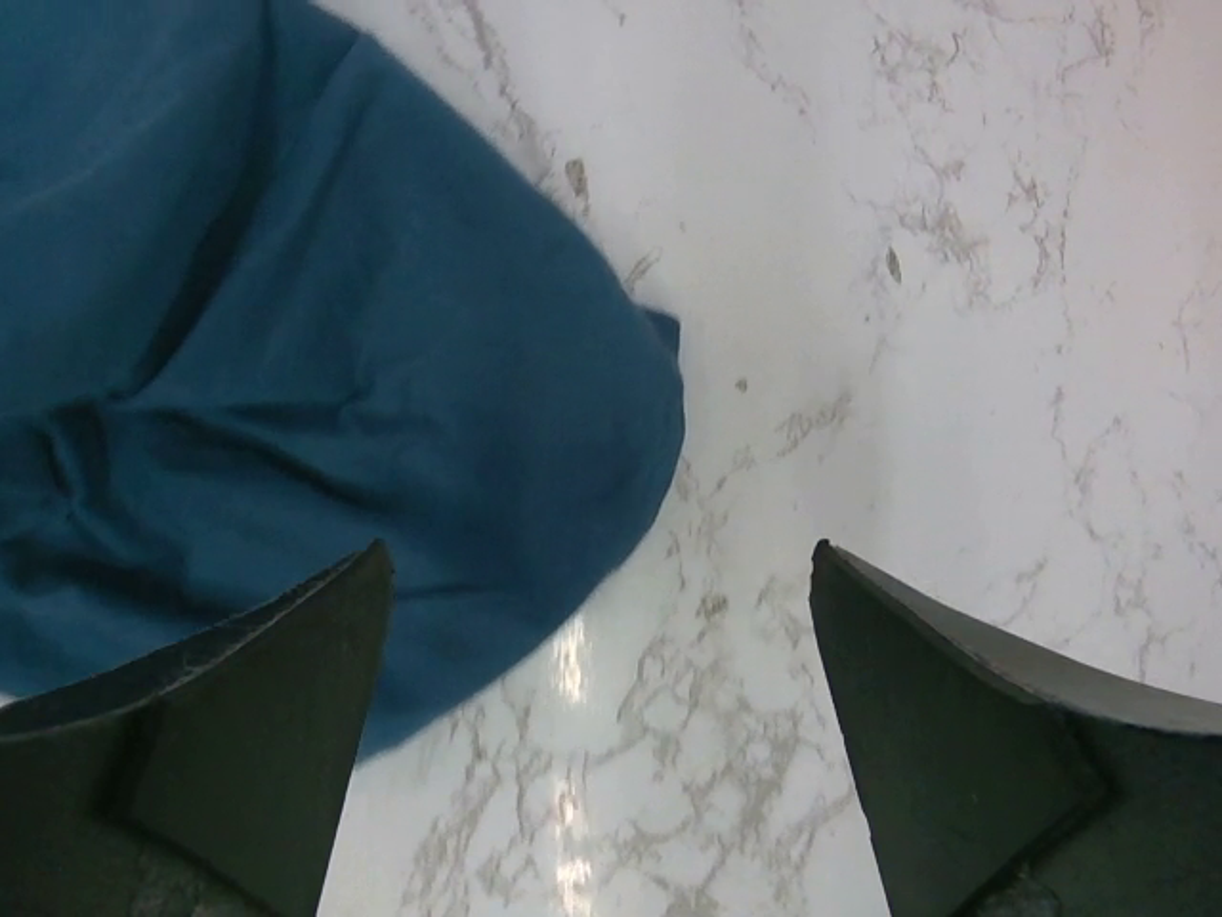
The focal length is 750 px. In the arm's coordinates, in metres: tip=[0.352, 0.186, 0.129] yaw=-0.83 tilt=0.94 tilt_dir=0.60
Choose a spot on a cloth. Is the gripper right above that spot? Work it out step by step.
Cloth: at (302, 333)
Going straight down, the gripper lands at: (541, 540)
Error right in the picture: about -0.077 m
Error up in the picture: about 0.067 m
Picture right, in the arm's axes = (cos(yaw), sin(yaw)) = (cos(-0.83), sin(-0.83)) = (0.675, -0.738)
Picture up, in the arm's axes = (-sin(yaw), cos(yaw)) = (0.738, 0.675)
Move = error right * picture right + error up * picture up = -0.077 * (0.675, -0.738) + 0.067 * (0.738, 0.675) = (-0.003, 0.102) m
Goal = tip + move = (0.352, 0.186) + (-0.003, 0.102) = (0.349, 0.288) m
Length of the move = sqrt((-0.003)^2 + 0.102^2) = 0.102 m
Lined up (within 0.02 m)? 0.102 >= 0.02, so no
